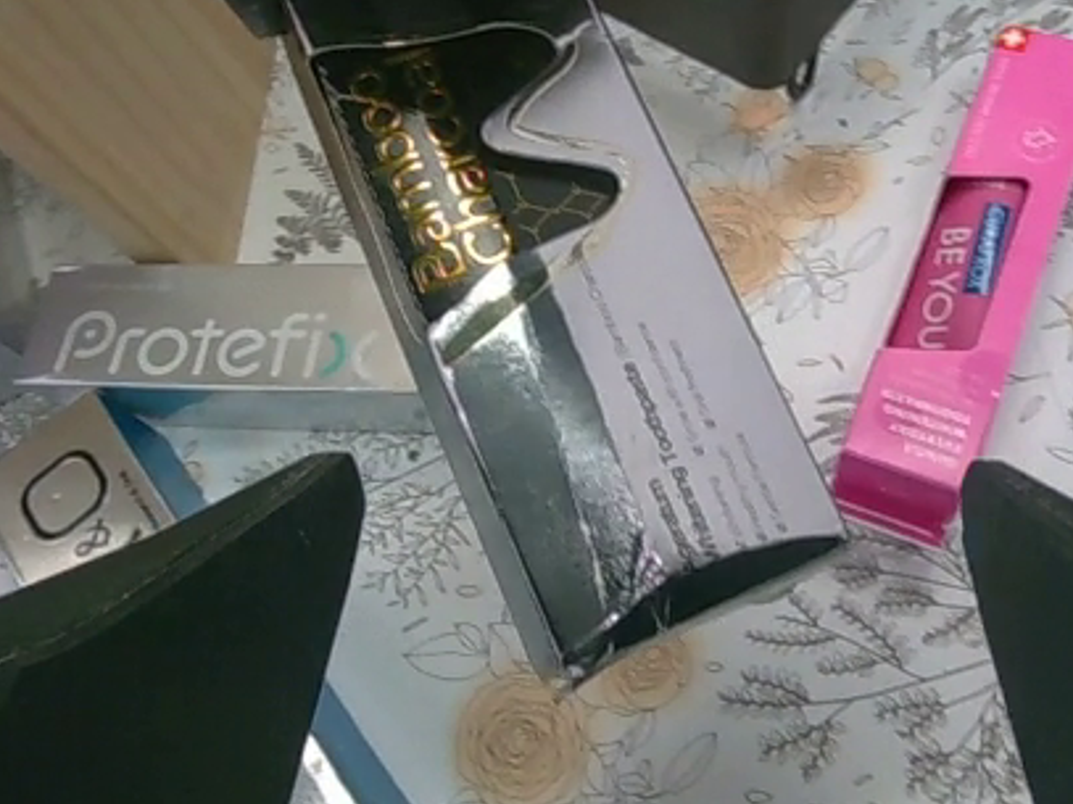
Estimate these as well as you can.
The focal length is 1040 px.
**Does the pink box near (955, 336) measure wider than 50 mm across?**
No.

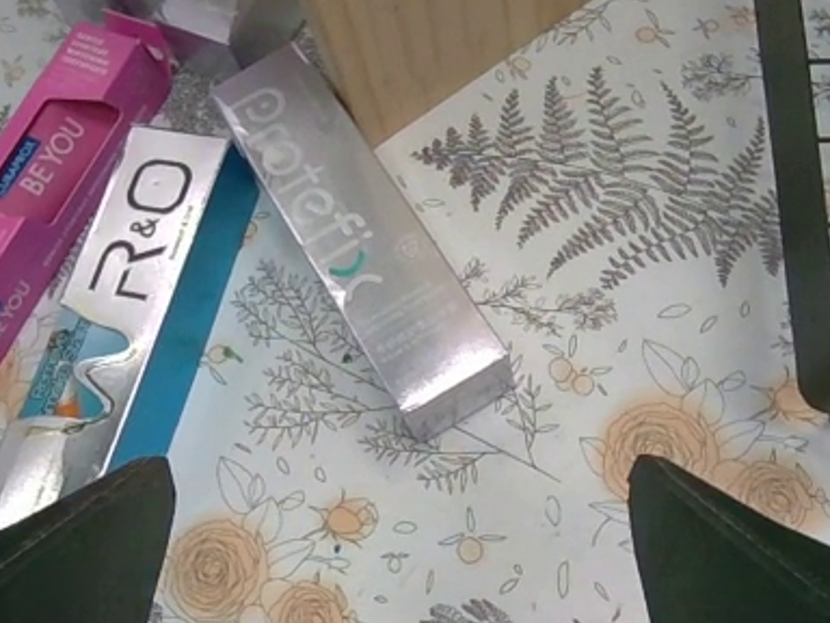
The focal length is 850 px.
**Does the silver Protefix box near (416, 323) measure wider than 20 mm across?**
Yes.

